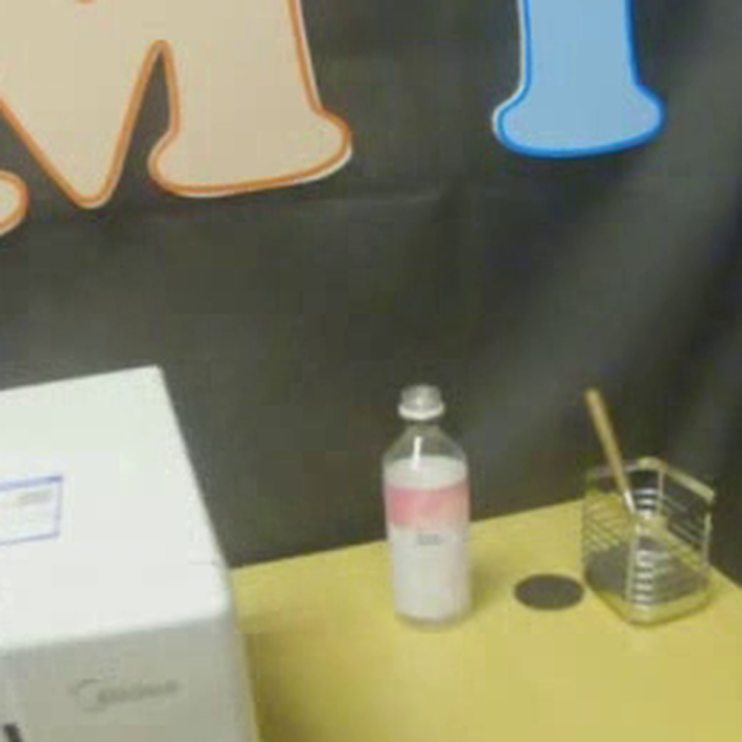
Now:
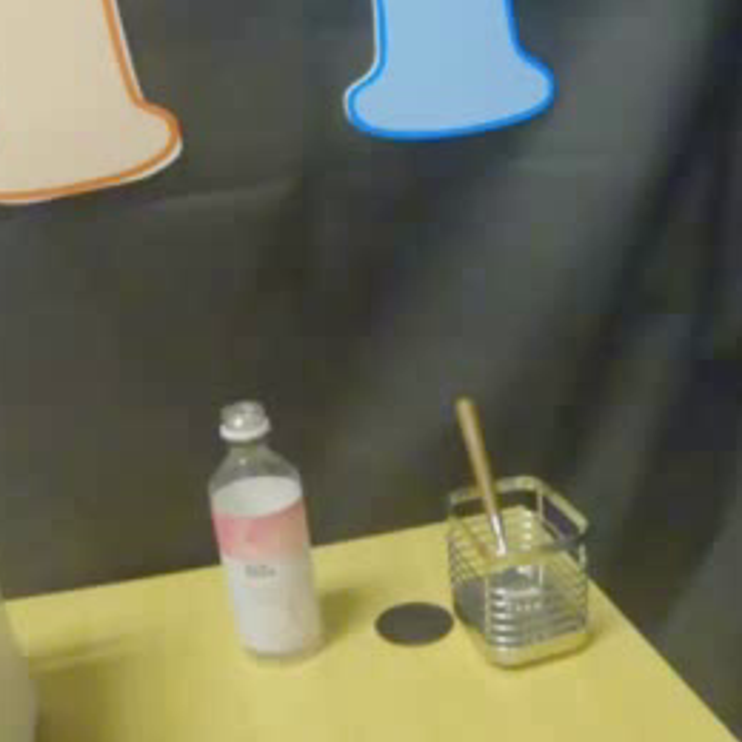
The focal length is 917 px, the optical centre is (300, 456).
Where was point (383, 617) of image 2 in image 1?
[519, 588]
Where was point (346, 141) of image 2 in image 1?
[491, 155]
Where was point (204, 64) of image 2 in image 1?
[370, 77]
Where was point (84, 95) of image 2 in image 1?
[268, 98]
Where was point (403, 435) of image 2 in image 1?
[527, 423]
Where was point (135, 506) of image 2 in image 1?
[302, 486]
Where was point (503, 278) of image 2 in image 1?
[617, 284]
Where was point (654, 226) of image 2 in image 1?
[740, 242]
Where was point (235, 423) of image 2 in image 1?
[414, 404]
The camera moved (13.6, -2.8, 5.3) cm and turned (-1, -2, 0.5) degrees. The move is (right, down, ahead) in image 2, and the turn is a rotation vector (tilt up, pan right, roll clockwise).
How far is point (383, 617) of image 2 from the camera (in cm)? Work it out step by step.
Same point in image 1: (519, 588)
Lens distortion: too large to triangulate
Depth: about 63.1 cm
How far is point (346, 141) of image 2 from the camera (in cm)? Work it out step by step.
Same point in image 1: (491, 155)
Lens distortion: too large to triangulate
Depth: about 58.9 cm
